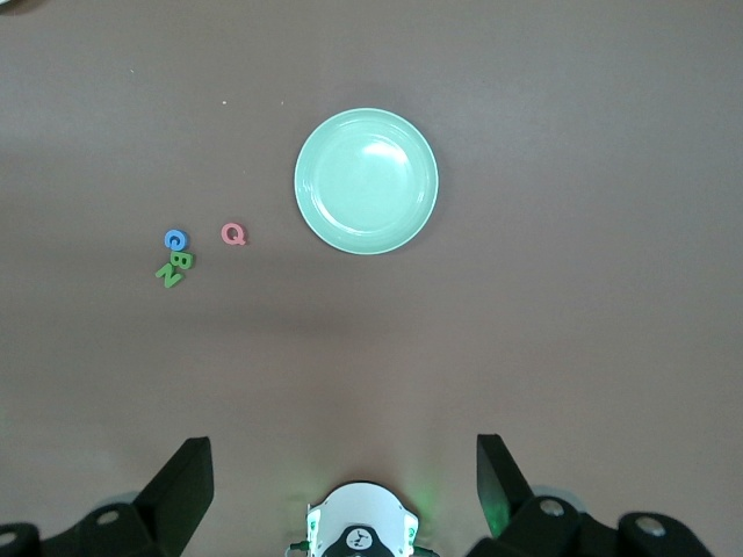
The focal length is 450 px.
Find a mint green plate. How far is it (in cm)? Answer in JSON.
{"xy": [365, 174], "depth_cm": 63.6}
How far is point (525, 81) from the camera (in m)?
0.605
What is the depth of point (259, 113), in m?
0.627
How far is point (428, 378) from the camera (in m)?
0.707
